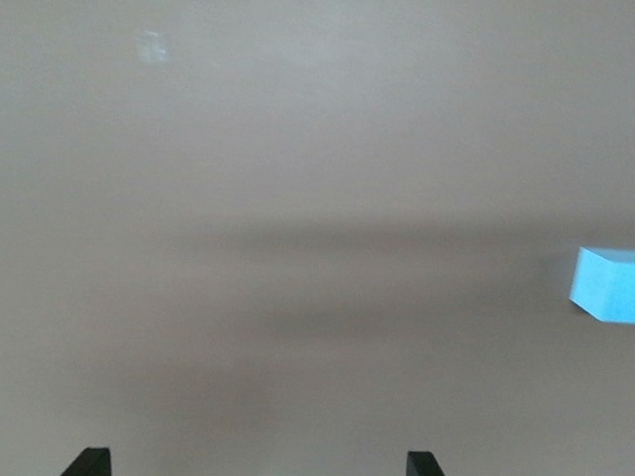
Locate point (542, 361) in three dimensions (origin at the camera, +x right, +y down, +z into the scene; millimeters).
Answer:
(259, 143, 580)

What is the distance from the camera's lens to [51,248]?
0.553m

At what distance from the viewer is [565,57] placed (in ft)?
1.647

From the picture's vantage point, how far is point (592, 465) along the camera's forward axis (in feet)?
2.016

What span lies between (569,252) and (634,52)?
201 millimetres

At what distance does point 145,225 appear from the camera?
546mm

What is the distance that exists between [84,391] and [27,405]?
8.1 cm

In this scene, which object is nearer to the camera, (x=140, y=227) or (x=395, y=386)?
(x=140, y=227)

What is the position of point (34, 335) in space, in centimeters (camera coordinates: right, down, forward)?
(-34.2, 11.8, 58.0)

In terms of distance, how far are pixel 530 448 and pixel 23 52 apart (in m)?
0.724

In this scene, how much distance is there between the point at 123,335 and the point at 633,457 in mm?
636

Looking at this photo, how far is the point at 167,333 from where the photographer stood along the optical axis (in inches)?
22.71

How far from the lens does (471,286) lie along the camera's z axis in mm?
559

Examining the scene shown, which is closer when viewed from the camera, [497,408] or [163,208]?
[163,208]

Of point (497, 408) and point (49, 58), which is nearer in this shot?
point (49, 58)

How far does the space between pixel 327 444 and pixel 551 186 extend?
393mm

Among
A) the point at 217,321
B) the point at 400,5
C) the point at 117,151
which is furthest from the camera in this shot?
the point at 217,321

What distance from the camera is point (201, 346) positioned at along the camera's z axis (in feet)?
1.905

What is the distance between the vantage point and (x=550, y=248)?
1.799 ft

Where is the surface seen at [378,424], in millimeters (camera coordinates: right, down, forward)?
(74, 229, 603)

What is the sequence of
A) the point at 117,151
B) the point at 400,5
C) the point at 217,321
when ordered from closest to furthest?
the point at 400,5
the point at 117,151
the point at 217,321

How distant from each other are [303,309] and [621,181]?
1.174 feet

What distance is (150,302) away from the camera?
0.568 meters
